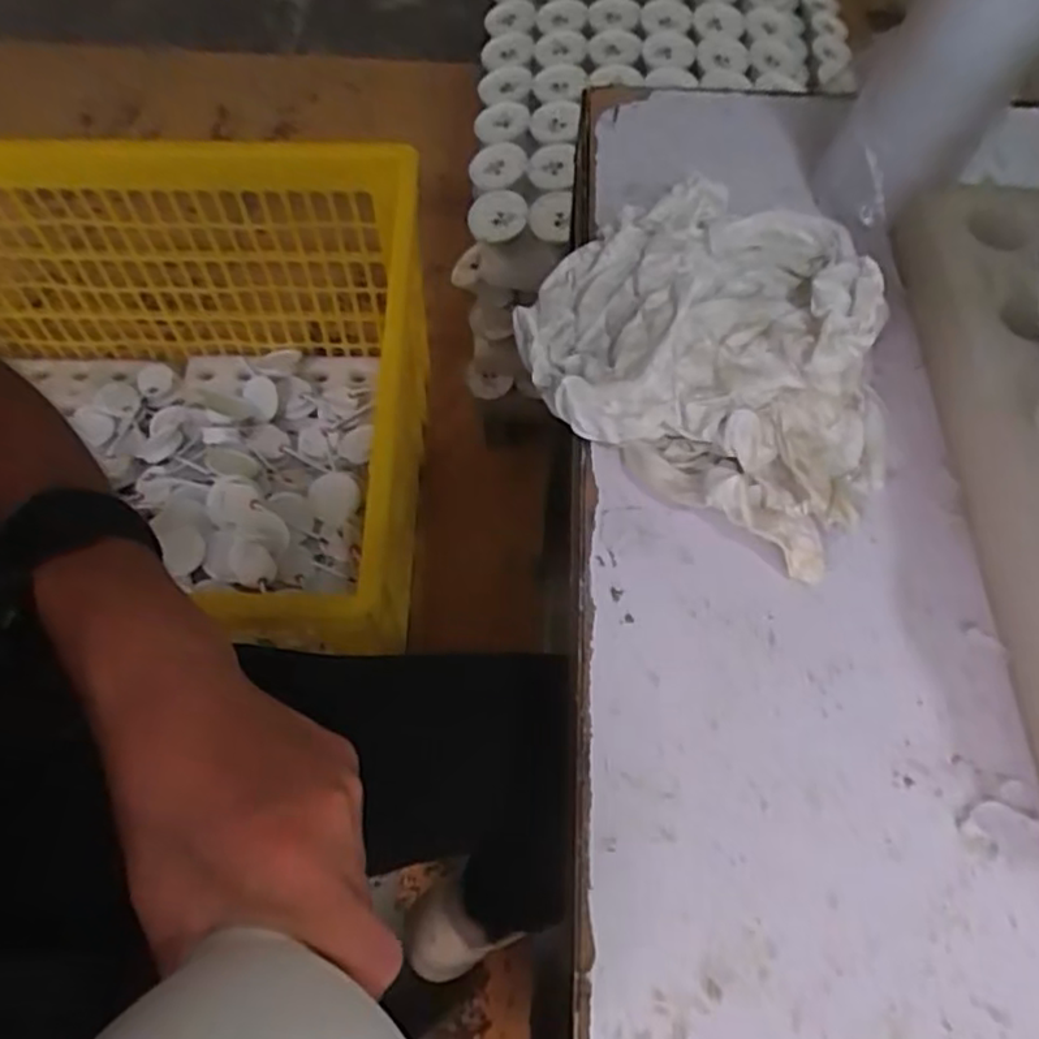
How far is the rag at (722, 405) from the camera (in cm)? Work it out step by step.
Edge pixels: (553, 269), (883, 479)
True size ≈ 19.0 cm
Size in pixels = √((883 − 553)² + (479 − 269)²) = 391 px
Focal length ≈ 800 px
Depth = focal length × true size ÷ size in pixels = 800 × 19.0 ÷ 391 = 38.9 cm
